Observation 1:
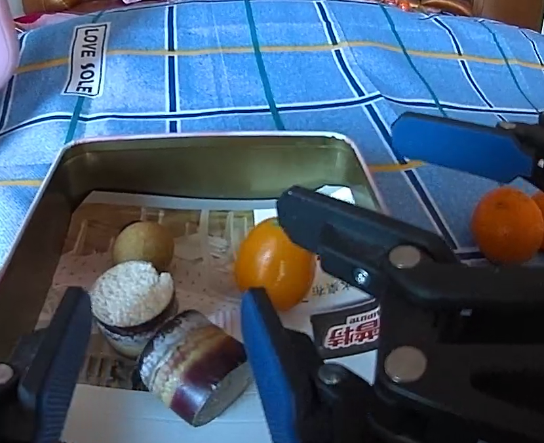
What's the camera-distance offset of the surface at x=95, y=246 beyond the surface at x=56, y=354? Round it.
~11 cm
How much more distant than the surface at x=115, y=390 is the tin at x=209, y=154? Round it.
~6 cm
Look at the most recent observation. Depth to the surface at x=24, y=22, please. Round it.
~110 cm
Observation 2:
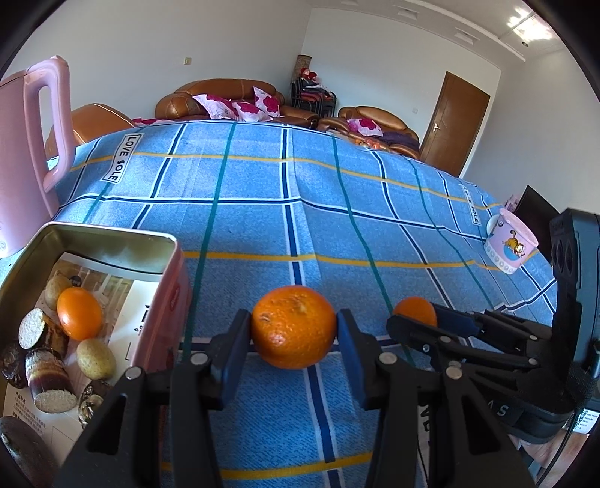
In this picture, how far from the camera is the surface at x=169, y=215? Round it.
~21 cm
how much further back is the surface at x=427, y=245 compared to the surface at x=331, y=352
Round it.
~12 cm
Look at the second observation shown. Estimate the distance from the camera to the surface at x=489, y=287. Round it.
~22 cm
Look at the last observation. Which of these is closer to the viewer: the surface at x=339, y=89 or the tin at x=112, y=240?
The tin at x=112, y=240
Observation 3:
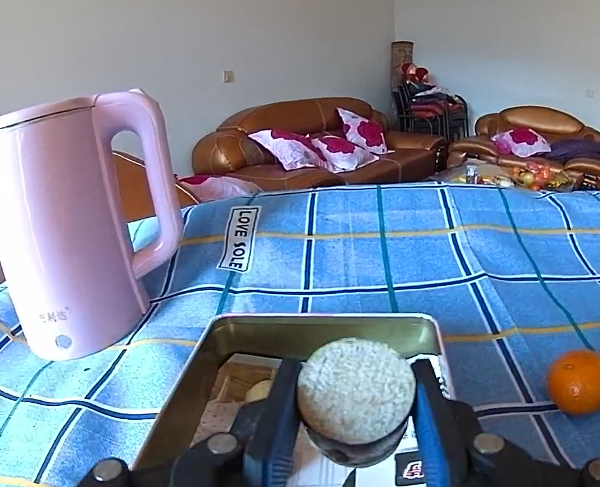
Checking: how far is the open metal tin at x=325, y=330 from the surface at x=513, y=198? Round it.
~32 cm
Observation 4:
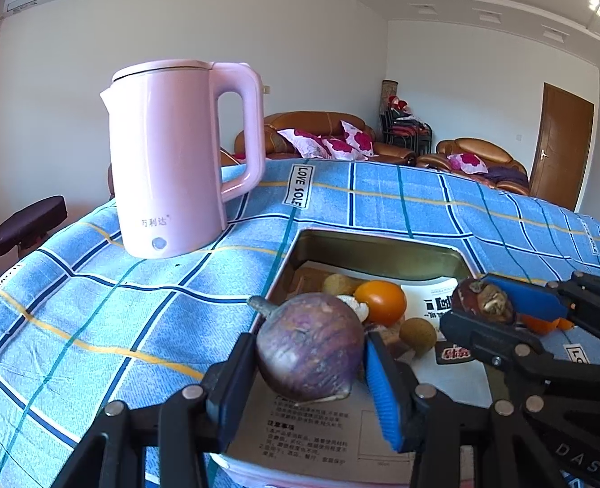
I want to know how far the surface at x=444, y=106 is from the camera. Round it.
~341 cm
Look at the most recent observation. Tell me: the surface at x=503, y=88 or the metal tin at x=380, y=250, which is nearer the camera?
The metal tin at x=380, y=250
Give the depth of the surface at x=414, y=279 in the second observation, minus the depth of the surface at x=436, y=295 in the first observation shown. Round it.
14 cm
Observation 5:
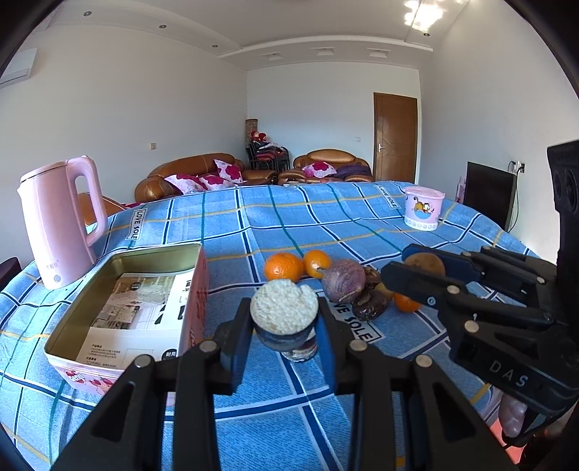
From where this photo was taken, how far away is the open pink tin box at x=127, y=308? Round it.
~22 cm
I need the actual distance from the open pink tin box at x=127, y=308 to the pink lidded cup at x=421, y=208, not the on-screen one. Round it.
~55 cm
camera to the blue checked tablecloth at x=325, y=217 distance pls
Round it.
~47 cm
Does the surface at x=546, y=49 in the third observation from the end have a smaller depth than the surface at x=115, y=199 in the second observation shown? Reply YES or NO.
NO
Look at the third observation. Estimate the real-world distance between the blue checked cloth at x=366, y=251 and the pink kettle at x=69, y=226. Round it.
~29 cm
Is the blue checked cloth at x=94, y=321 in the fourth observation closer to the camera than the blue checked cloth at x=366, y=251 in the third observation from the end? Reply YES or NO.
YES
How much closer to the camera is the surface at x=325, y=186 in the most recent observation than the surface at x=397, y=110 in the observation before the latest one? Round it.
300 cm
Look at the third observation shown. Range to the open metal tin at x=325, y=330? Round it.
~25 cm
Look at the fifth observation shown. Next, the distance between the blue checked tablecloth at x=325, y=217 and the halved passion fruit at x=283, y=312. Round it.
~39 cm
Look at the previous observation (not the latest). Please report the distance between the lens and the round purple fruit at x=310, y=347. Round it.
~9 cm
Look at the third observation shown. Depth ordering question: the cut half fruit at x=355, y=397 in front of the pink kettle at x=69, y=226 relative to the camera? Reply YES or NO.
YES
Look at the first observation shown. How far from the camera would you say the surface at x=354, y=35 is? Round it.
~36 cm
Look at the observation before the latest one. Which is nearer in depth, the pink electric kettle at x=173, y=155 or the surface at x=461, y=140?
The pink electric kettle at x=173, y=155
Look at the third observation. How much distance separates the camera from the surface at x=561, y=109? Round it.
~322 cm
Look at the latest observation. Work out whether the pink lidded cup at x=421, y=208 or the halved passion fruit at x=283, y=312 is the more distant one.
The pink lidded cup
